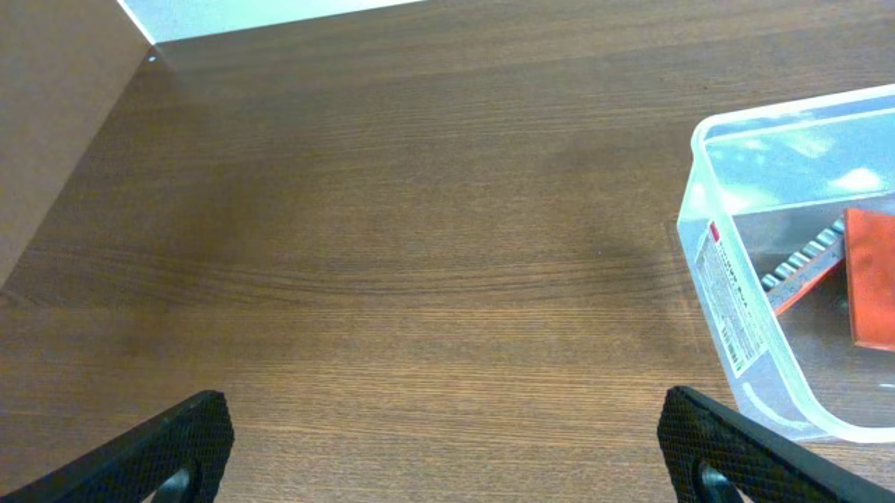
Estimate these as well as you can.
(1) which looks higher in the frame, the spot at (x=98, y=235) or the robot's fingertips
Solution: The spot at (x=98, y=235)
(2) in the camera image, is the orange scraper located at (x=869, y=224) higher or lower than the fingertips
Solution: Higher
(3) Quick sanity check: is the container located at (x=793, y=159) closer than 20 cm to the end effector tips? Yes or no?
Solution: No
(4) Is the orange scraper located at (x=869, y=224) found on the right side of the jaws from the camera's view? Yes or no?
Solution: Yes
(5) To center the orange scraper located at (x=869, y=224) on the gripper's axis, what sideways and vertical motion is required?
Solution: Right: 0.276 m, then down: 0.041 m
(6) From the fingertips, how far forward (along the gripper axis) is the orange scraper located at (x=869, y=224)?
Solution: 0.203 m
